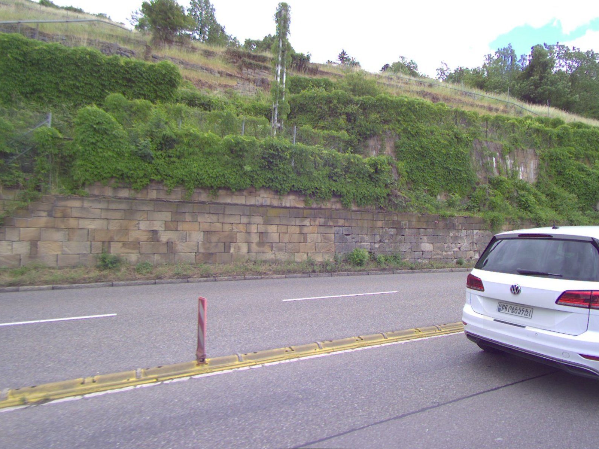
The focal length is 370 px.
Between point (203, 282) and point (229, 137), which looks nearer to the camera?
point (203, 282)

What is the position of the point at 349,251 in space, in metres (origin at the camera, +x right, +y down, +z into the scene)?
(1.75, 0.90, 12.75)

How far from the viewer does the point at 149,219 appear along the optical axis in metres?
10.2

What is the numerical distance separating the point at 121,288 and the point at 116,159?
3.56m

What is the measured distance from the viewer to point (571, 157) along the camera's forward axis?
2048cm

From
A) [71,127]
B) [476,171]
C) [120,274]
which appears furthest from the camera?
[476,171]

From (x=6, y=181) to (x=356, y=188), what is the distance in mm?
10192

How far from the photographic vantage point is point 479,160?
1791 cm

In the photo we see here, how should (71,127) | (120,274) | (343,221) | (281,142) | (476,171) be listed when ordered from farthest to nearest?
(476,171)
(343,221)
(281,142)
(71,127)
(120,274)

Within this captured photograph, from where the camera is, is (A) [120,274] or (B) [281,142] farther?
(B) [281,142]

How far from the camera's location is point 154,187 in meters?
10.7

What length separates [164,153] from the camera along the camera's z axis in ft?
35.4

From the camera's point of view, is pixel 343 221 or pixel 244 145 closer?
pixel 244 145

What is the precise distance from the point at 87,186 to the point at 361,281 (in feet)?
25.0

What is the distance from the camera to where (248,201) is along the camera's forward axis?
1187 centimetres

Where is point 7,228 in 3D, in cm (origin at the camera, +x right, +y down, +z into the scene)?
(-666, 8, 874)

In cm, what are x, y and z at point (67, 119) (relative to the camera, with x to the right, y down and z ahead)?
(-729, -319, 1198)

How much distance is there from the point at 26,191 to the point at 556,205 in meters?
21.5

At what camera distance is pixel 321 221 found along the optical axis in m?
12.6

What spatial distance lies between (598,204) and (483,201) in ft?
26.1

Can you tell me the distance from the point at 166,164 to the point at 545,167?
19.5m

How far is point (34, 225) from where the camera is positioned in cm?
898

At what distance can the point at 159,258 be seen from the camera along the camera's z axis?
1022cm
